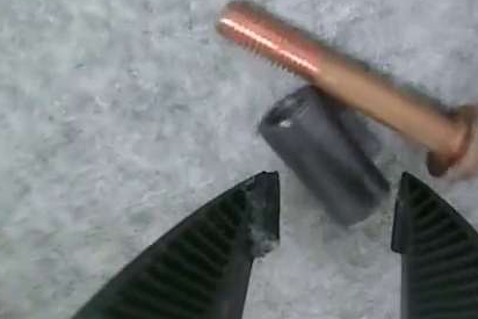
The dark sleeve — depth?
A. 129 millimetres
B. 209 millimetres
A
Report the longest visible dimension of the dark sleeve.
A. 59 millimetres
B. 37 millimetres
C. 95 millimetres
B
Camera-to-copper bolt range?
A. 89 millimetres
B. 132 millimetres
B
